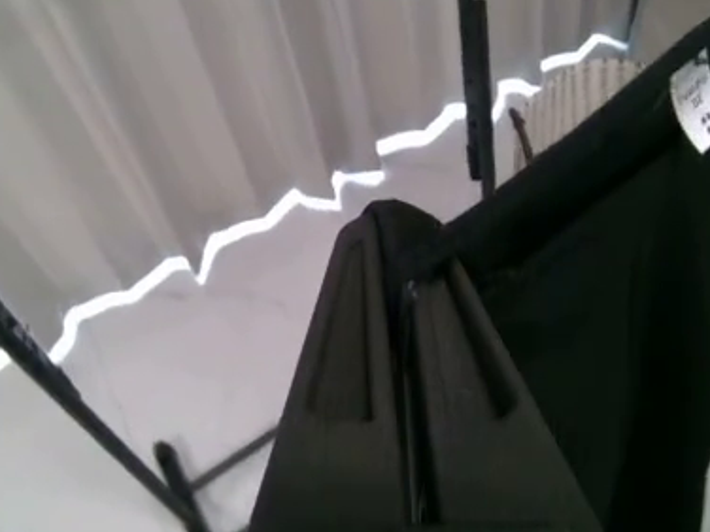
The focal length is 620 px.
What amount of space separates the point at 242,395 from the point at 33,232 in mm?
631

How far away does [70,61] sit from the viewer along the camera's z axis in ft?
4.034

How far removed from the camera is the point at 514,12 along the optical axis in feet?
5.962

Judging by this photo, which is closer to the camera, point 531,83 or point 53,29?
point 53,29

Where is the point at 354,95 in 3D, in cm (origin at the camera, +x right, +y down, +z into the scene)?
(-0.1, -45.3, 161.5)

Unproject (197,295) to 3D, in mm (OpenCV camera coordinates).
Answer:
(-407, 76, 1580)

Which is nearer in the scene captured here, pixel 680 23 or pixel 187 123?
pixel 187 123

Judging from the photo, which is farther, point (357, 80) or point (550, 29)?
point (550, 29)

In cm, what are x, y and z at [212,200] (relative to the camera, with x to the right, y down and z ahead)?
(-38.1, -17.5, 163.0)

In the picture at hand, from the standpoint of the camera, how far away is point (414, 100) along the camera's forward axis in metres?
1.794

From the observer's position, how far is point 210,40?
1362mm

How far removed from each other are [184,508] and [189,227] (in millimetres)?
762

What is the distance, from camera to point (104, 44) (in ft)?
4.095

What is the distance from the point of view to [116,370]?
4.749 ft

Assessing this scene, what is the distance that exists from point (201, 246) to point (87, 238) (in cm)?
29.2

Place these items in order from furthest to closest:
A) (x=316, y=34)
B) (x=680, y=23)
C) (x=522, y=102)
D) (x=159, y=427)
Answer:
(x=522, y=102) > (x=680, y=23) > (x=316, y=34) > (x=159, y=427)

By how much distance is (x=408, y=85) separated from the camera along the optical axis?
68.63 inches

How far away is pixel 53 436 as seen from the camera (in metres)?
1.342

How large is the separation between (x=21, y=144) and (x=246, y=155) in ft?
1.755

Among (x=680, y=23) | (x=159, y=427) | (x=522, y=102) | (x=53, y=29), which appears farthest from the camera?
(x=522, y=102)

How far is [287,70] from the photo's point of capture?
147.2 centimetres

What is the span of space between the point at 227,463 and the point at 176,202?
673mm

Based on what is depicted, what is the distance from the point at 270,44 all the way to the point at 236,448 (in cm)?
91.3
